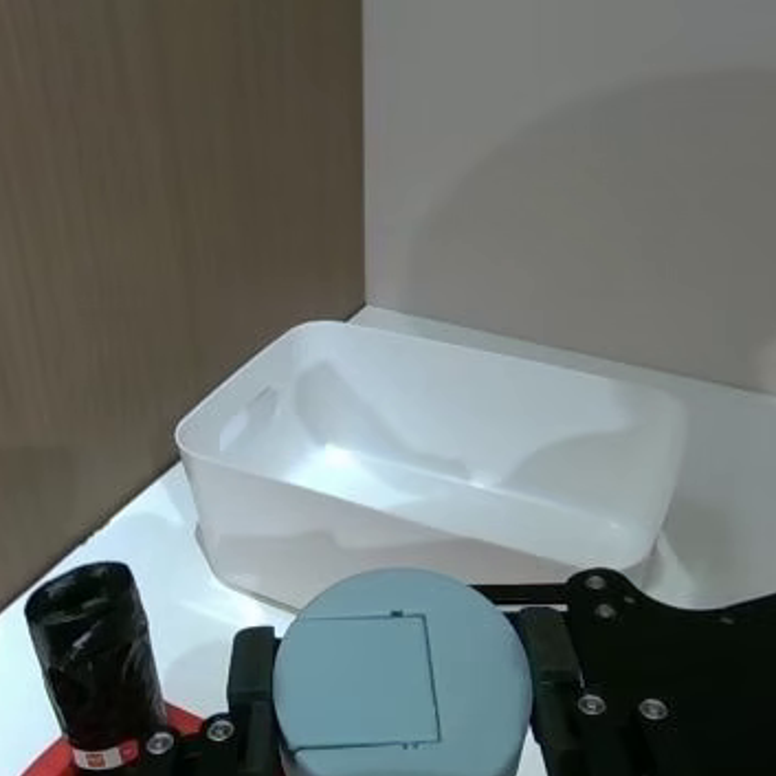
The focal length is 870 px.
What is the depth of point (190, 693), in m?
0.522
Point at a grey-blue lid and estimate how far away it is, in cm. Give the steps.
Location: (401, 682)
Opposite edges: (278, 708), (528, 691)
Span in pixels = √((528 − 278)² + (708 − 691)²) = 251 px
Real span ≈ 4.9 cm
Depth = focal length × real span ÷ span in pixels = 870 × 4.9 ÷ 251 = 17.0 cm
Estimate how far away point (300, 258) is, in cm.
81.7
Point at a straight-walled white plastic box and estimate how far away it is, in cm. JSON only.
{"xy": [363, 447], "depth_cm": 71.2}
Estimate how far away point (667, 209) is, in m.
0.756
